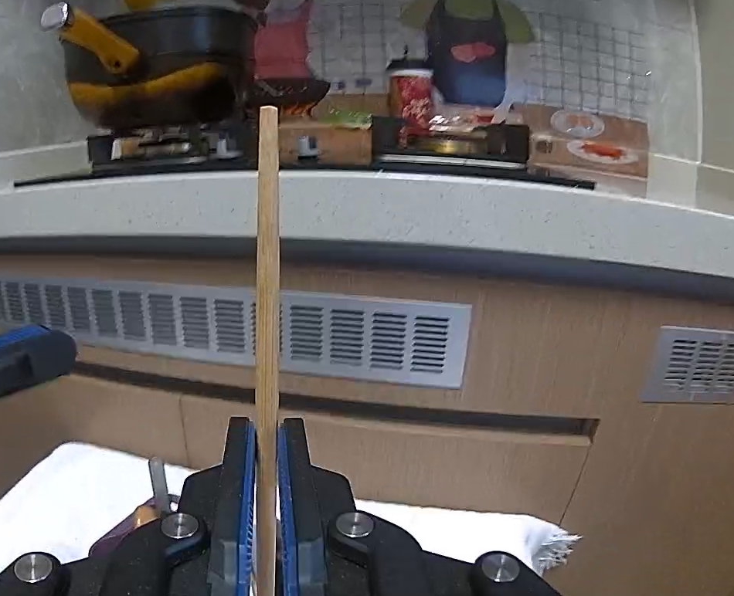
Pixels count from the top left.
more distant: pixel x=202, y=1 or pixel x=470, y=360	Pixel x=202, y=1
nearest to cam (pixel x=352, y=361|pixel x=426, y=72)	Pixel x=352, y=361
pixel x=476, y=488 distance from viewpoint	465 mm
depth at pixel x=188, y=255	424 mm
pixel x=414, y=263 z distance from camera	402 mm
